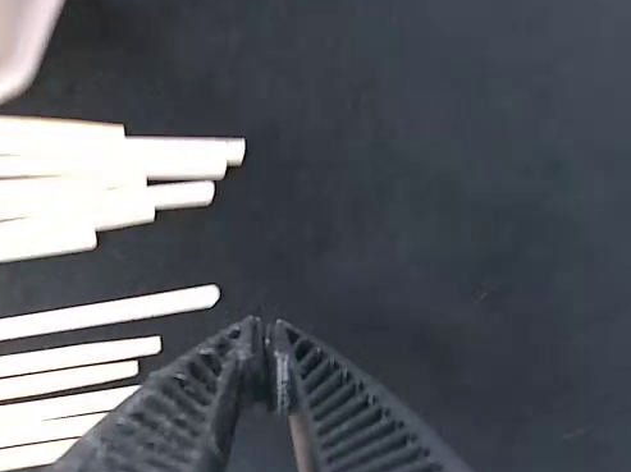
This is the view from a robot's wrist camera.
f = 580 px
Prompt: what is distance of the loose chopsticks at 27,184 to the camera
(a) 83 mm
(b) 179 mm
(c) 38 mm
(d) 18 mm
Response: (b) 179 mm

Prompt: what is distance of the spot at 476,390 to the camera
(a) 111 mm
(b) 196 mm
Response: (b) 196 mm

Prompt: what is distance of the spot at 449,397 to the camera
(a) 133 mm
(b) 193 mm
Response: (b) 193 mm

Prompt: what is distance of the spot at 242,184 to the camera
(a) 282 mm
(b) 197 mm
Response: (b) 197 mm

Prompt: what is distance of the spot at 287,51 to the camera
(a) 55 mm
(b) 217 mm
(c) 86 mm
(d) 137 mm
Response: (b) 217 mm

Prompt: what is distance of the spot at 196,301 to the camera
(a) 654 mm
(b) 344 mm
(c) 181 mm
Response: (c) 181 mm

